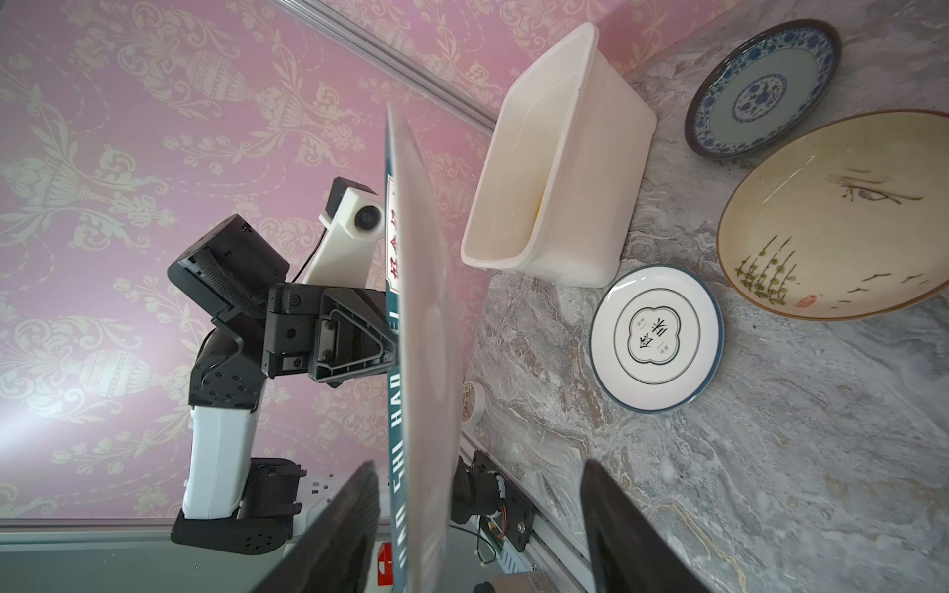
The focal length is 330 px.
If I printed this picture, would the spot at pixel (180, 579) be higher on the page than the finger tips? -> No.
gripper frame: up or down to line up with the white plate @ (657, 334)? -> It's down in the gripper's frame.
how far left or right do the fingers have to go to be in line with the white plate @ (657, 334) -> Looks like 234 millimetres to the right.
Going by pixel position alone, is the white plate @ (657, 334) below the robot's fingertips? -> No.
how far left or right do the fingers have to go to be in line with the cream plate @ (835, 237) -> Looks like 330 millimetres to the right.
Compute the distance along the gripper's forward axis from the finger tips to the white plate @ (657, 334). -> 301 millimetres in the pointing direction.
